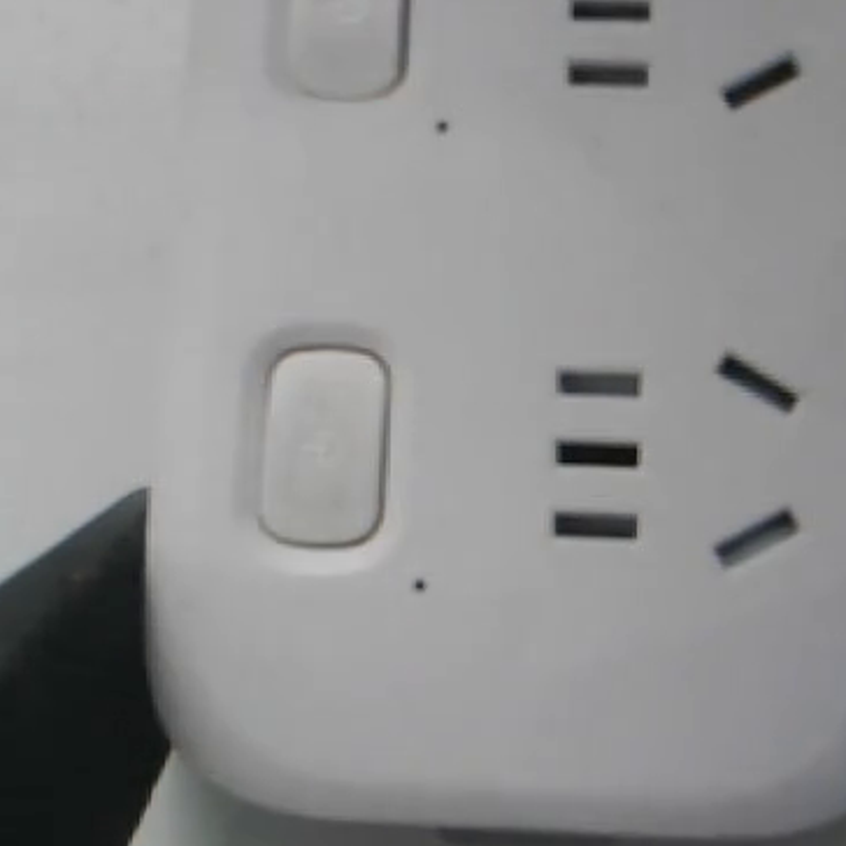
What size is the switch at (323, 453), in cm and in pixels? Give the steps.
Real span ≈ 1.7 cm
Edges: (319, 544), (329, 349)
Span in the image = √((329 − 319)² + (544 − 349)²) = 195 px
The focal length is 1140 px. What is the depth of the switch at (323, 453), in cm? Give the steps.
Distance = focal length × real span / span in the image = 1140 × 1.7 / 195 = 9.9 cm
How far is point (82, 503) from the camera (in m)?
0.129
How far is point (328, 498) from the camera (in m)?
0.097
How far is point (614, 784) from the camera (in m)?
0.093
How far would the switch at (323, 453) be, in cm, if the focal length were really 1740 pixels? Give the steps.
Distance = focal length × real span / span in the image = 1740 × 1.7 / 195 = 15.2 cm
